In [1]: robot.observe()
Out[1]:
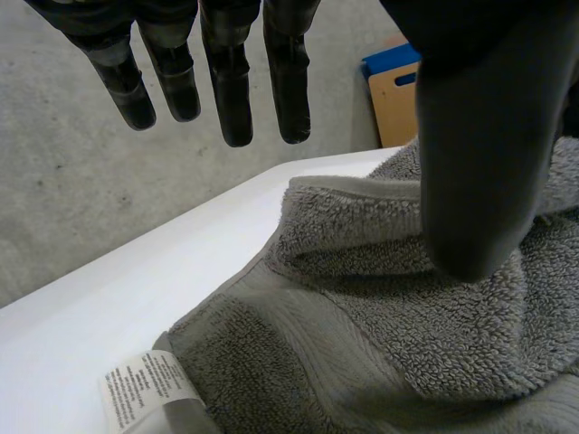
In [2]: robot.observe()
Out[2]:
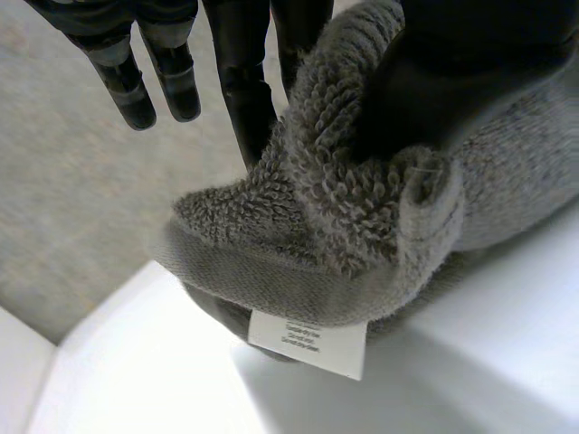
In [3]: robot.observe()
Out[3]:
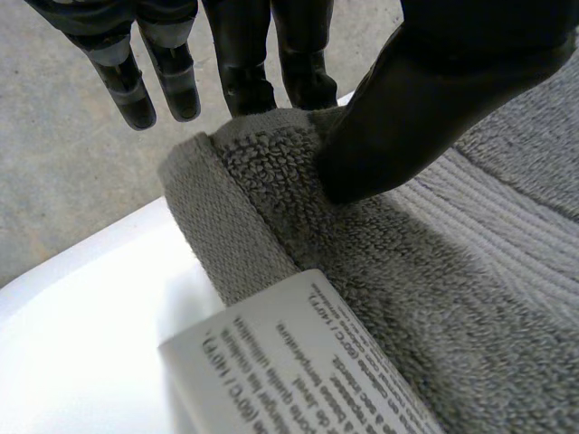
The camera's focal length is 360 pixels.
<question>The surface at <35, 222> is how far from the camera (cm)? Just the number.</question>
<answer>48.0</answer>
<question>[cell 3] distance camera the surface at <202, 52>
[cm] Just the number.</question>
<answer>51.5</answer>
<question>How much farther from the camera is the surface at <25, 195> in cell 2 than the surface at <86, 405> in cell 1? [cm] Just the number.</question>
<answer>32.4</answer>
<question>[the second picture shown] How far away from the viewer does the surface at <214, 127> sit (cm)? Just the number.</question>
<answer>69.5</answer>
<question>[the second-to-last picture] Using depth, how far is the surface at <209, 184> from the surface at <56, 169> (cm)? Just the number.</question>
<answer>26.1</answer>
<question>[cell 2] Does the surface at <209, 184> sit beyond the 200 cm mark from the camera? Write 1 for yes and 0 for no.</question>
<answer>0</answer>
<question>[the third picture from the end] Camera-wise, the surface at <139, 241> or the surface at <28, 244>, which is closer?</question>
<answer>surface at <28, 244></answer>
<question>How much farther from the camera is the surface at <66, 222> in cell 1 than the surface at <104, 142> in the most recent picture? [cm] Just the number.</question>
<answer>10.2</answer>
